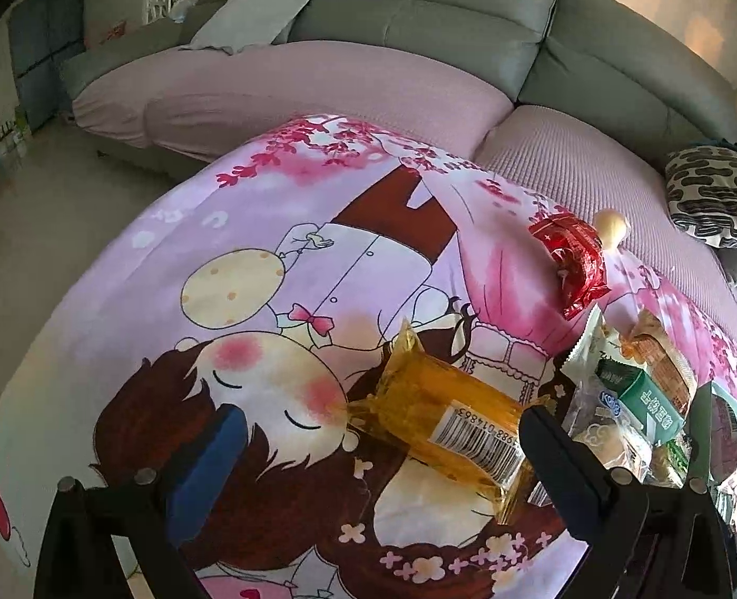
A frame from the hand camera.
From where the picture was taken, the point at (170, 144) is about 583 mm away.
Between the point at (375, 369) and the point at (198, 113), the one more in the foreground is the point at (375, 369).
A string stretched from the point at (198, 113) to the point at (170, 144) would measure 139 mm.
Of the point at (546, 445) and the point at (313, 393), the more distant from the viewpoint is the point at (313, 393).
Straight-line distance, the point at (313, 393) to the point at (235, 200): 166 mm.
